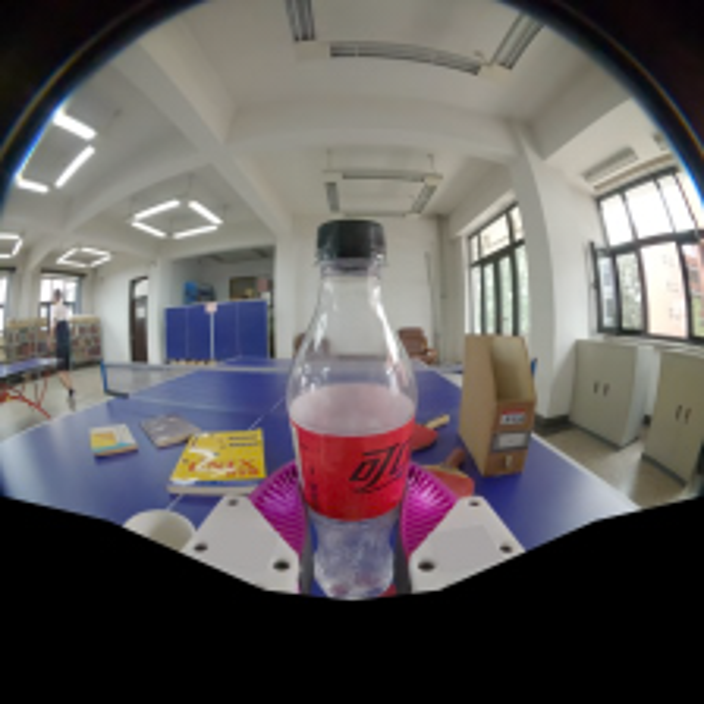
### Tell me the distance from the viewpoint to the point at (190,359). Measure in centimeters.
615.2

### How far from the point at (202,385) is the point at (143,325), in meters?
7.967

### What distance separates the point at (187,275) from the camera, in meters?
7.427

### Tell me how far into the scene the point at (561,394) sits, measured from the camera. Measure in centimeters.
222.0

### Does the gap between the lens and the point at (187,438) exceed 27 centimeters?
Yes.

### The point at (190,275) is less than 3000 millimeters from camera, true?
No.

